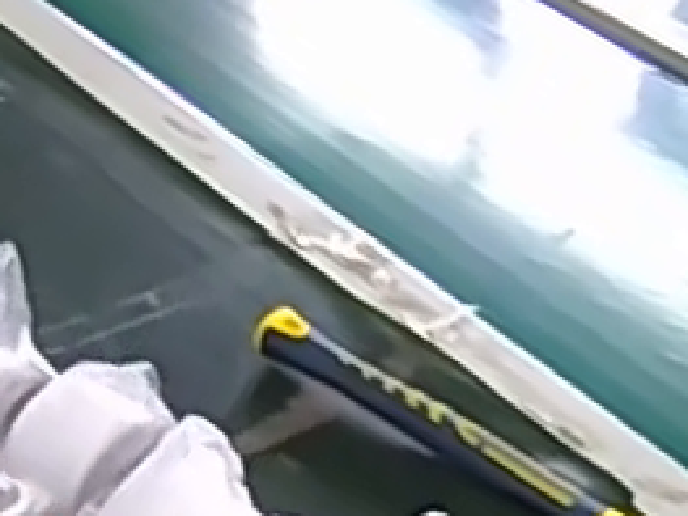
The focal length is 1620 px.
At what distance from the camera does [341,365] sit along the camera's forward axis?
712 millimetres

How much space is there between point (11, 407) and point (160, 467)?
0.085 metres

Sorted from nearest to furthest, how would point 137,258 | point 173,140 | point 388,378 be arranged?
point 388,378, point 137,258, point 173,140

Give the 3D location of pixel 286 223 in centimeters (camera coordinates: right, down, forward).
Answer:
(-3.0, -1.7, 83.7)

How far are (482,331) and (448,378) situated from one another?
0.061 metres

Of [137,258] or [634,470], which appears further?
[137,258]

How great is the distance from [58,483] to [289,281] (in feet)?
0.742

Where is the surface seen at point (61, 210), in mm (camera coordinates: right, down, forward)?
(-144, -24, 822)

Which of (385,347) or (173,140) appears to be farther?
(173,140)

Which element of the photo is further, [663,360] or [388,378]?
[663,360]

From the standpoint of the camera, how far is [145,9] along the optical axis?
2439mm

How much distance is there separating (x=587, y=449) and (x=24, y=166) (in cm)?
33.5

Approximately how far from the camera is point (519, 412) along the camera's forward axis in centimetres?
72.5

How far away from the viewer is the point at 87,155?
2.846 ft

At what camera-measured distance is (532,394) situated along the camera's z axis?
0.747 m

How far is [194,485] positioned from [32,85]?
1.384 ft

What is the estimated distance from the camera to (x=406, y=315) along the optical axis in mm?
779

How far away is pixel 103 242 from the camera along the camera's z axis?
80.7cm

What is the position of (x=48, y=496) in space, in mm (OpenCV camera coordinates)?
(-110, 88, 593)

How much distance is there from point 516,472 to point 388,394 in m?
0.070

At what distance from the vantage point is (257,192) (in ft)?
2.788

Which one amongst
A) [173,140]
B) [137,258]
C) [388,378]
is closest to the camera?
[388,378]

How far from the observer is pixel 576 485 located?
2.183ft
